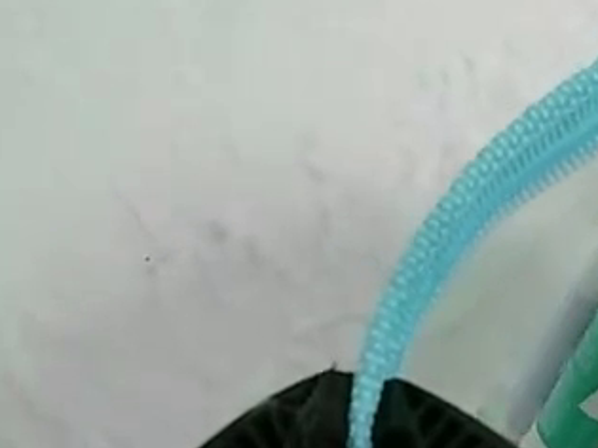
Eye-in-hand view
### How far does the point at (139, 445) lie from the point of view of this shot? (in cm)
31.9 cm.

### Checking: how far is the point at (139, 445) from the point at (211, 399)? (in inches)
1.2 in.

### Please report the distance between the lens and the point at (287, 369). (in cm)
31.4 cm.

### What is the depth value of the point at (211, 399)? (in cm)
31.7 cm.

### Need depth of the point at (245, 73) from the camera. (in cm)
34.3 cm.

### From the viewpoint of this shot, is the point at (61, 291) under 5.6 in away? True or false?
False.

